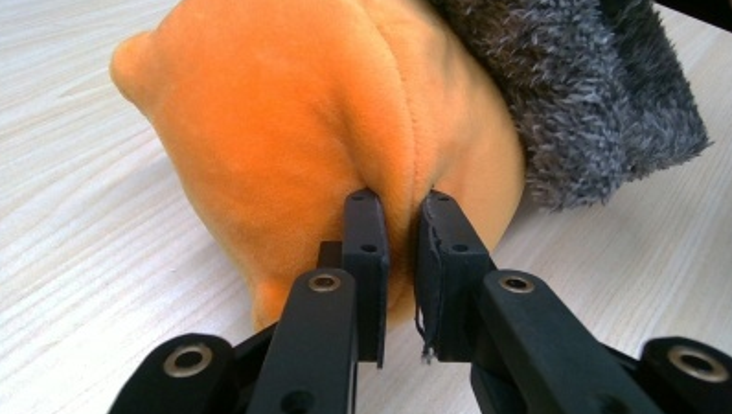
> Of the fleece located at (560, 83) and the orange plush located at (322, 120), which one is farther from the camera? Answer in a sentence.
In this photo, of the orange plush located at (322, 120) and the fleece located at (560, 83), the more distant one is the fleece.
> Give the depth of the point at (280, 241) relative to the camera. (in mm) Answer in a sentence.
From where the picture was taken, the point at (280, 241) is about 108 millimetres away.
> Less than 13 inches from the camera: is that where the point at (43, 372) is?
Yes.
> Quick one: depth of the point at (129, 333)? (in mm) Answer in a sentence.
The range from the camera to the point at (129, 333) is 147 millimetres.
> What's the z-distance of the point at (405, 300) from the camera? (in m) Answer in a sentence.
From the lens, the point at (405, 300) is about 0.107 metres away.
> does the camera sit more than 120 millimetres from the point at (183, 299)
Yes.
